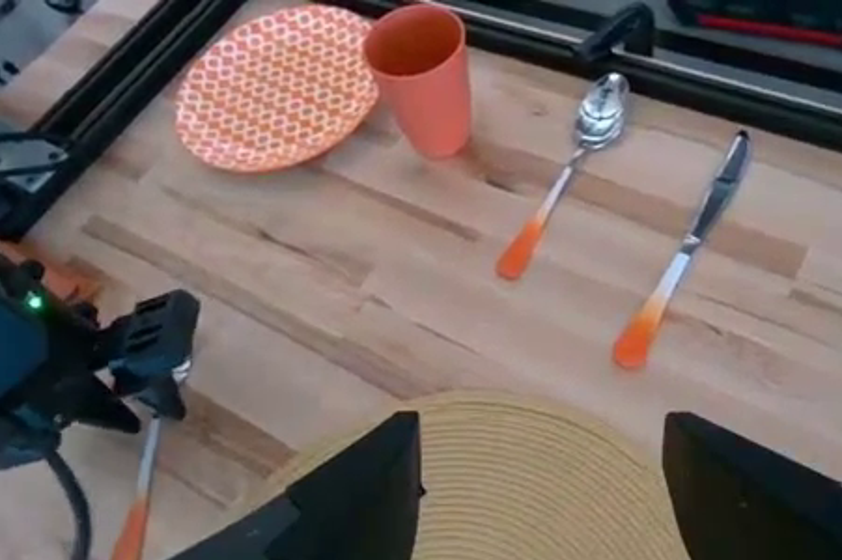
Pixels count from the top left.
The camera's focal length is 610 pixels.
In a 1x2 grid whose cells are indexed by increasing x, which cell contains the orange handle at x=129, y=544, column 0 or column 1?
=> column 0
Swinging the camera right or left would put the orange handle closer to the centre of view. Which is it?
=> left
